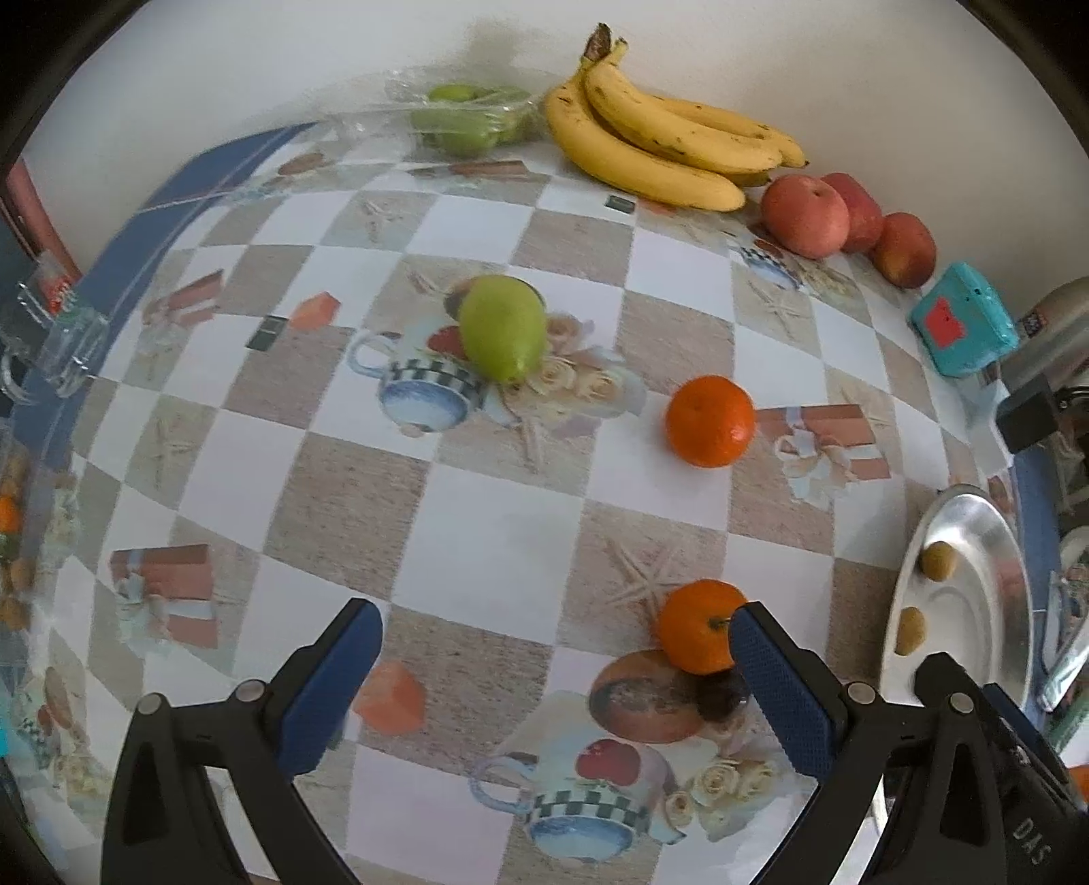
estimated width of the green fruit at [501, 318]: 3.7 cm
